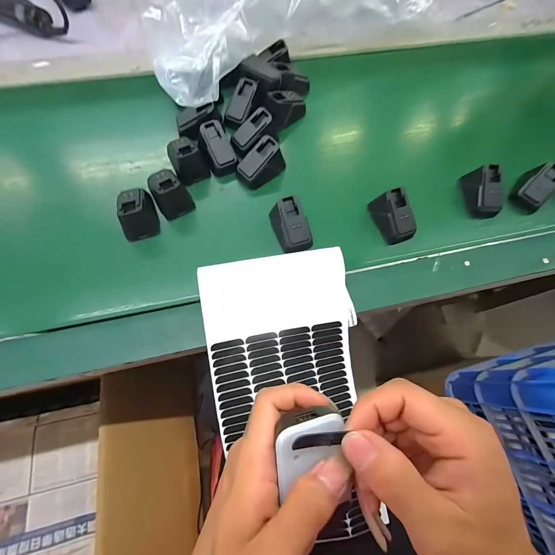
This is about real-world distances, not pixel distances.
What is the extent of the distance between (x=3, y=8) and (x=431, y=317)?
4.317 feet

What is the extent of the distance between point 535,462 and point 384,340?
22.88 inches

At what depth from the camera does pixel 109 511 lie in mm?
498

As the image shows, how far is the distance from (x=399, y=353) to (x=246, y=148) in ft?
2.995

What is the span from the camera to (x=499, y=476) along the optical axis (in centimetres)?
14.4

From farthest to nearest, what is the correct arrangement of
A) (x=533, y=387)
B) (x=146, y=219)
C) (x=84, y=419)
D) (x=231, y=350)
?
(x=84, y=419) → (x=533, y=387) → (x=146, y=219) → (x=231, y=350)

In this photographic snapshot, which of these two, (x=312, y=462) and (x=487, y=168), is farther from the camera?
(x=487, y=168)

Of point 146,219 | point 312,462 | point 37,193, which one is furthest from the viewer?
point 37,193

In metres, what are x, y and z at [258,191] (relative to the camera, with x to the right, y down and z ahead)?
(-0.028, -0.126, 0.418)

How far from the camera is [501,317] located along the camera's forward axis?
1.089 m

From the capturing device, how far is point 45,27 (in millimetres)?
461

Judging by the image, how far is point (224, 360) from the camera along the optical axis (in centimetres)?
31.7

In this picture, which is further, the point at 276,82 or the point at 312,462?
the point at 276,82

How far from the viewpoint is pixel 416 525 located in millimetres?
134

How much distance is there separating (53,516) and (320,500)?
76.5cm

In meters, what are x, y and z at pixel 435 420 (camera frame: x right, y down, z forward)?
(0.081, 0.073, 0.146)

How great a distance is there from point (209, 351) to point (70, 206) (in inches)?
82.48

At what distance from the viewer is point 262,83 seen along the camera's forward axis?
428 mm

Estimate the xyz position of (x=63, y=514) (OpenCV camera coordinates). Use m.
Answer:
(-0.449, 0.499, 0.600)

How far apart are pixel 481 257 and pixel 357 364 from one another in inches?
29.37

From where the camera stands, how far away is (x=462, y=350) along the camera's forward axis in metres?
1.030

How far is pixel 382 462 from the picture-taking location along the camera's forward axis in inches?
5.56

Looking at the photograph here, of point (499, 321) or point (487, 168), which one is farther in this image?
point (499, 321)
